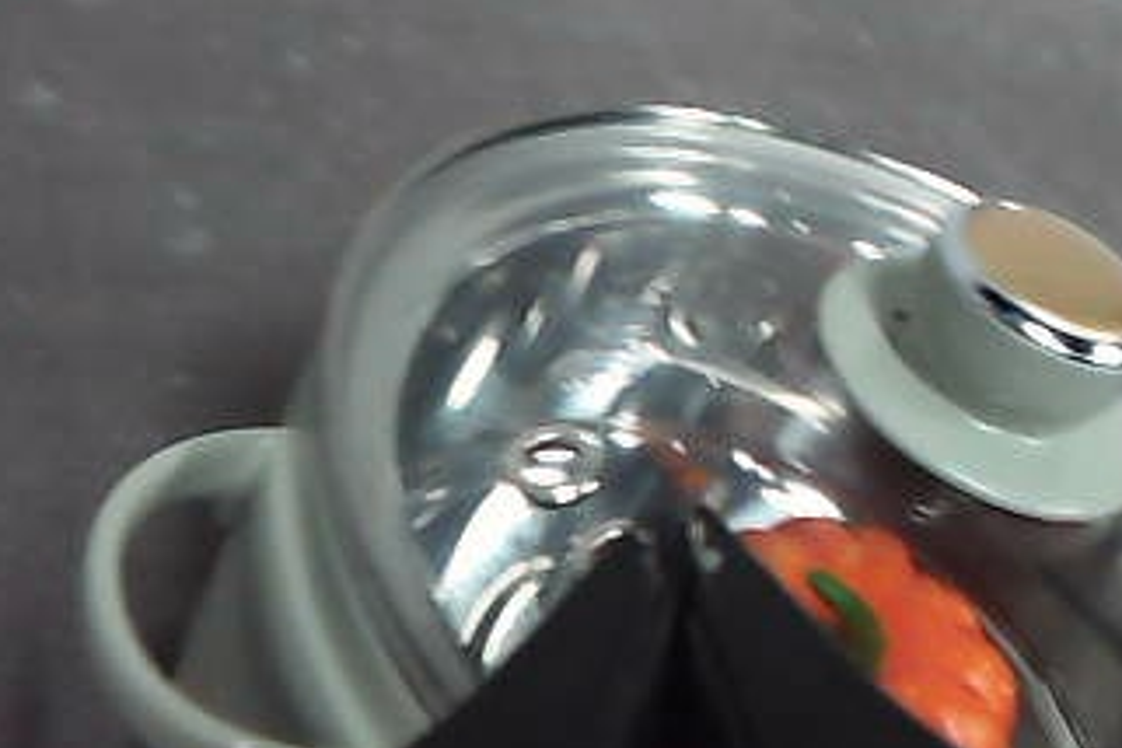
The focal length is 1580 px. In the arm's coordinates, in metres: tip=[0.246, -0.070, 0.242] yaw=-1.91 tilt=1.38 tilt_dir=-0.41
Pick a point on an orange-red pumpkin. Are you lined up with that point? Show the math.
Orange-red pumpkin: at (914, 641)
Going straight down, the gripper lands: below the picture
Offset right in the picture ≈ 0.102 m
Offset up in the picture ≈ 0.138 m
Picture right, in the arm's axes = (cos(yaw), sin(yaw)) = (cos(-1.91), sin(-1.91)) = (-0.333, -0.943)
Picture up, in the arm's axes = (-sin(yaw), cos(yaw)) = (0.943, -0.333)
Move = offset right × picture right + offset up × picture up = 0.102 × (-0.333, -0.943) + 0.138 × (0.943, -0.333) = (0.096, -0.142) m
Goal = tip + move = (0.246, -0.070) + (0.096, -0.142) = (0.342, -0.212) m
Distance to move = √(0.096² + (-0.142)²) = 0.171 m
Lined up (within 0.02 m)? 0.171 ≥ 0.02, so no
